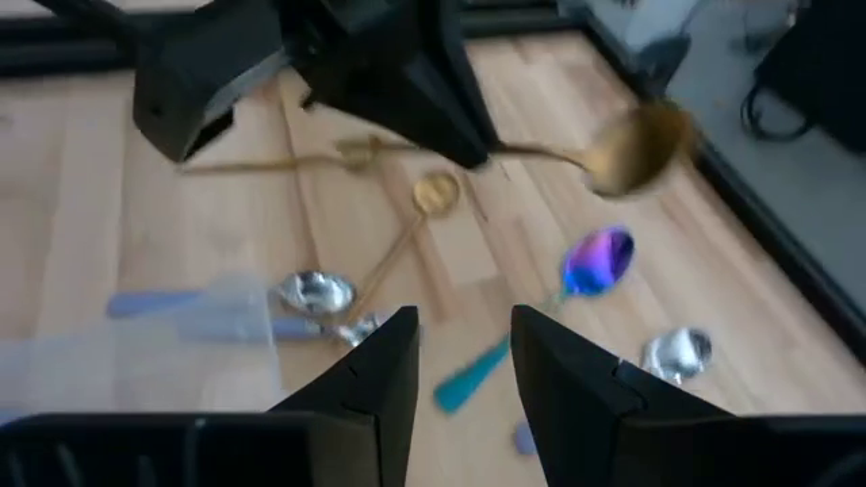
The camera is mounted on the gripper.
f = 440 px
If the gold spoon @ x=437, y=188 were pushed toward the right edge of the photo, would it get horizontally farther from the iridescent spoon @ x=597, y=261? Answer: No
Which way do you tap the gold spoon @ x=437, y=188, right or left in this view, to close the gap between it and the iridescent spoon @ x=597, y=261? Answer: Right
